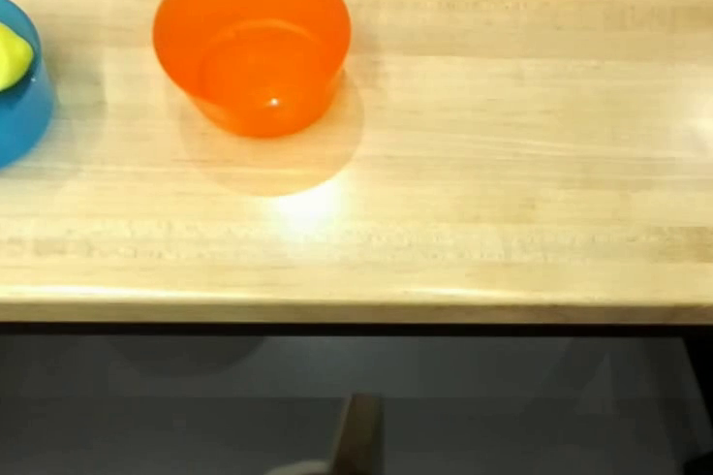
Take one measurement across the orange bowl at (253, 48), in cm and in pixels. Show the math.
Real span ≈ 11.1 cm
Opposite edges: (162, 65), (342, 65)
Span in the image = 342 - 162 = 180 px
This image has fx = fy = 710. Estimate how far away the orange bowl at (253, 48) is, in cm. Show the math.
Depth = focal length * real span / span in the image = 710 * 11.1 / 180 = 43.8 cm
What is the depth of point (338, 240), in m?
0.446
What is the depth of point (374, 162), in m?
0.467
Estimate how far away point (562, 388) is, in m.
1.496
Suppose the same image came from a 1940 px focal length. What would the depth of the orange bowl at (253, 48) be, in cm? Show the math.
Depth = focal length * real span / span in the image = 1940 * 11.1 / 180 = 119.6 cm
